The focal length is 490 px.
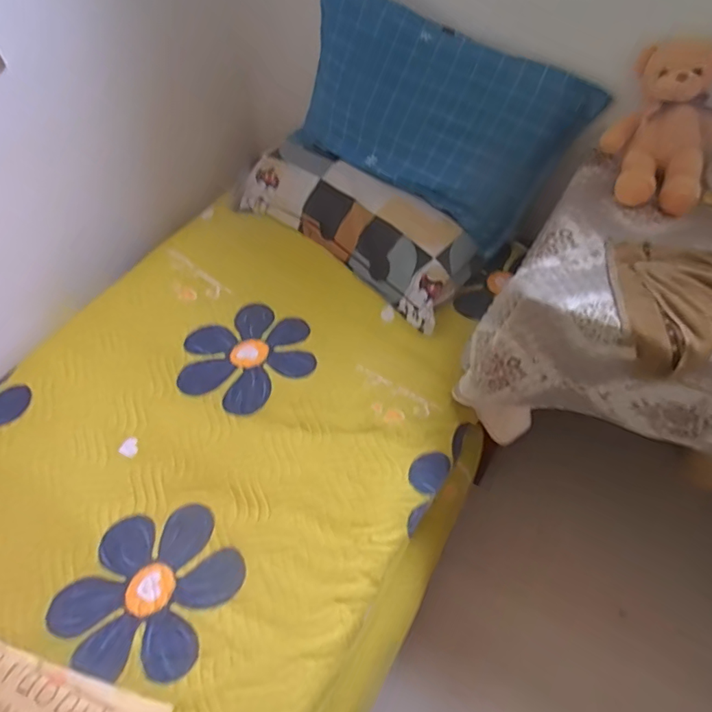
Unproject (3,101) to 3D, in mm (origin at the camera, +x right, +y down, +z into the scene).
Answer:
(-722, -520, 1004)

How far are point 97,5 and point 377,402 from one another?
3.582 feet

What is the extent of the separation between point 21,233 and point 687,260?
1.448 m

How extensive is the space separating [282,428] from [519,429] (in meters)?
0.513

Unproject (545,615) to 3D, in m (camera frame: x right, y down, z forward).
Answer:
(0.706, 0.966, 1.826)

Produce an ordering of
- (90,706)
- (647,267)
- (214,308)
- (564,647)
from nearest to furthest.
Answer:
(90,706) → (647,267) → (214,308) → (564,647)

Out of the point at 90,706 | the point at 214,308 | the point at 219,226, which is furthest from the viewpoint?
the point at 219,226

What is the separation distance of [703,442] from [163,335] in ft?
3.591

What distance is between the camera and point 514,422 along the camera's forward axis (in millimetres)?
1048

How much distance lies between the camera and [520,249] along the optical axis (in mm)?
1213

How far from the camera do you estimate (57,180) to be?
122.0 centimetres

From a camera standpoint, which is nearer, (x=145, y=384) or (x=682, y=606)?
(x=145, y=384)

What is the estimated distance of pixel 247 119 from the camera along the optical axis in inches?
64.74

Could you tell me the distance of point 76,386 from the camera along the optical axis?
103.4 centimetres

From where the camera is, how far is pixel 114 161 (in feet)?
4.400

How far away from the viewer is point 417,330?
1.135 m

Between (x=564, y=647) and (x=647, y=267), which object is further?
(x=564, y=647)

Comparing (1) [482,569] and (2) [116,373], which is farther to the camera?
(1) [482,569]

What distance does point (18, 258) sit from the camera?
4.035 ft

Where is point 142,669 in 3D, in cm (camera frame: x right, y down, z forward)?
(-32.1, 47.2, 73.8)

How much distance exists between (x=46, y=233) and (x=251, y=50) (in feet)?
2.764

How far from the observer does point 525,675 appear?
1.829m

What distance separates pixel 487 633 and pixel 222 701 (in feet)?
4.767
